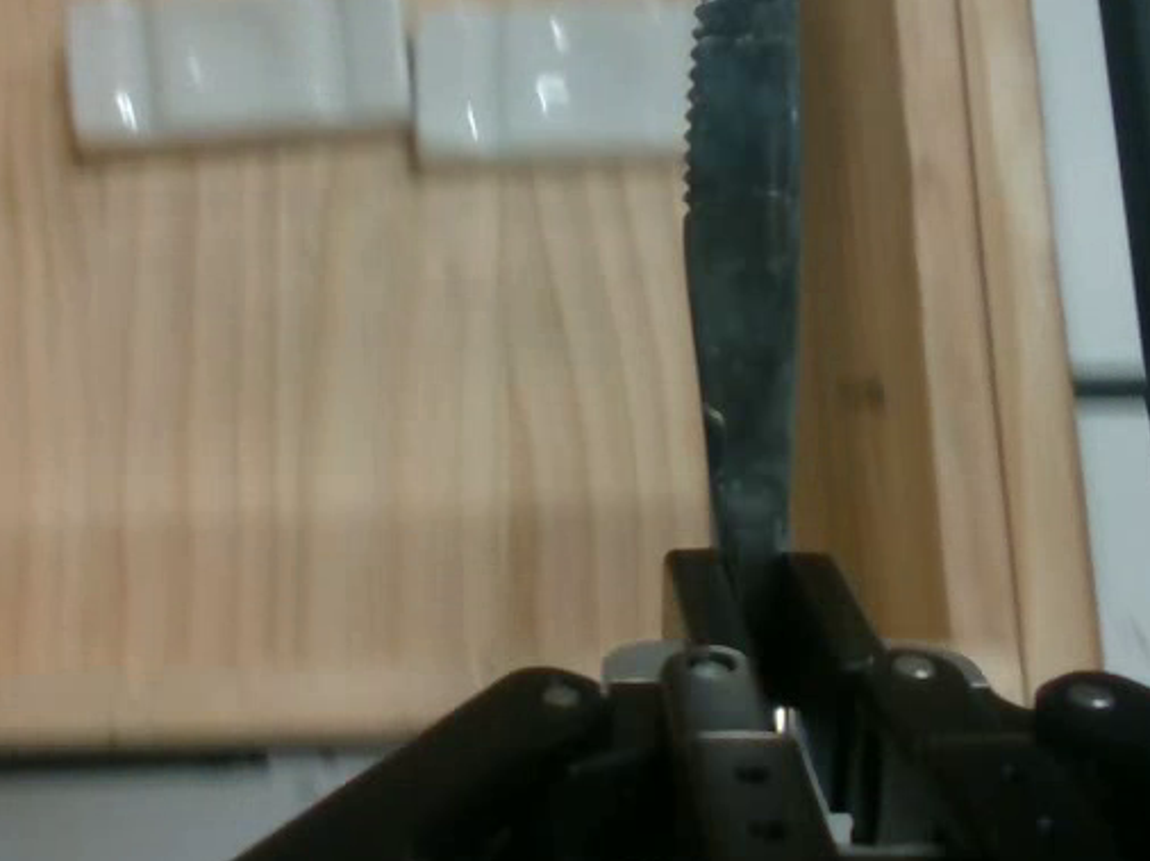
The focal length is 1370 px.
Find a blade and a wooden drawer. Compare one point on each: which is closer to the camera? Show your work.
Blade: pixel (742, 226), depth ≈ 17.8 cm
Wooden drawer: pixel (287, 441), depth ≈ 42.4 cm
Comparison: 17.8 < 42.4
Closer: blade
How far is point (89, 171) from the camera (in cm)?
44.6
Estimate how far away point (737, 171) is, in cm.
17.7
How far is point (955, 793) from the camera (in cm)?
10.8
